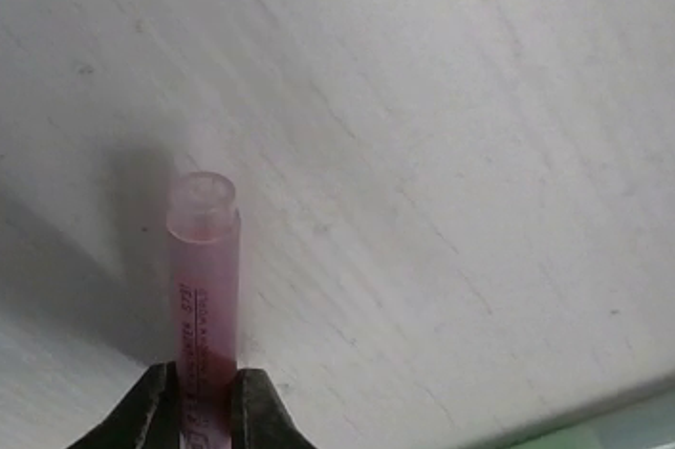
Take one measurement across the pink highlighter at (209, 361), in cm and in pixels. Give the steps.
Physical size ≈ 1.2 cm
Opposite edges: (176, 361), (236, 361)
Apparent size = 236 - 176 = 60 px
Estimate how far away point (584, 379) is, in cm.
17.5
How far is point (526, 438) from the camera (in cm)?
18.7
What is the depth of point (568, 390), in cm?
17.7
